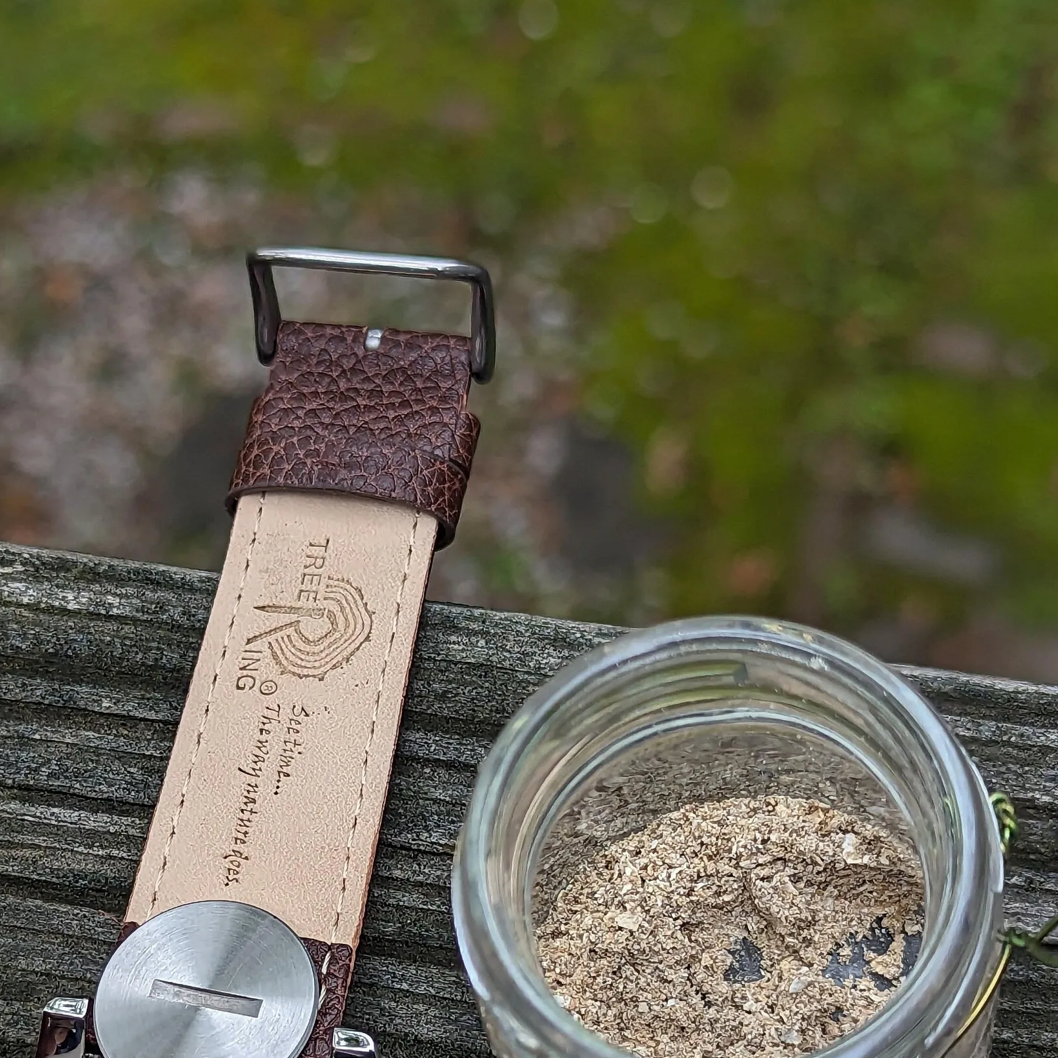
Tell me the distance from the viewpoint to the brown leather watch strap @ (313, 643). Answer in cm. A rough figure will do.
25 cm

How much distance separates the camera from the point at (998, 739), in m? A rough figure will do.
0.24 m

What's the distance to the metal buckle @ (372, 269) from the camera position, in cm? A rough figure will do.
25 cm

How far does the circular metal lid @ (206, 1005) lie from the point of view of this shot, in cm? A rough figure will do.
23 cm

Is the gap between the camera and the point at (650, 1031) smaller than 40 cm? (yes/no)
yes

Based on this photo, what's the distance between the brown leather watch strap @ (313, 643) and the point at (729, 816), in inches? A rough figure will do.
2 in

